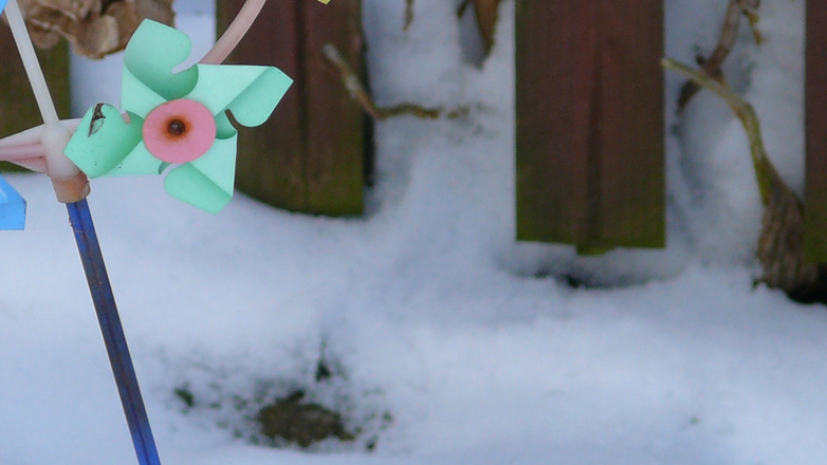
[request] Give the depth of the vertical fence slat located at 594,24 relative to the camera. In feet, please.
[reply] 4.8
